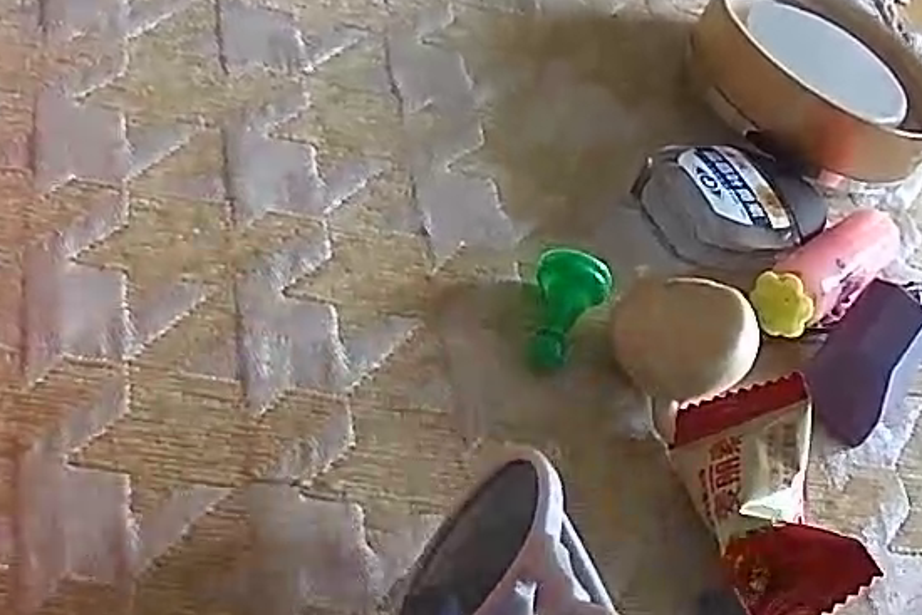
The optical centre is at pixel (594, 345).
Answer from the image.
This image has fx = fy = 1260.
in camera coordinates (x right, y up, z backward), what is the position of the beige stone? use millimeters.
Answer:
(24, -3, -258)
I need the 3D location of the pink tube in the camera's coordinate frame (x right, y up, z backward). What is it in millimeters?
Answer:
(68, 16, -296)
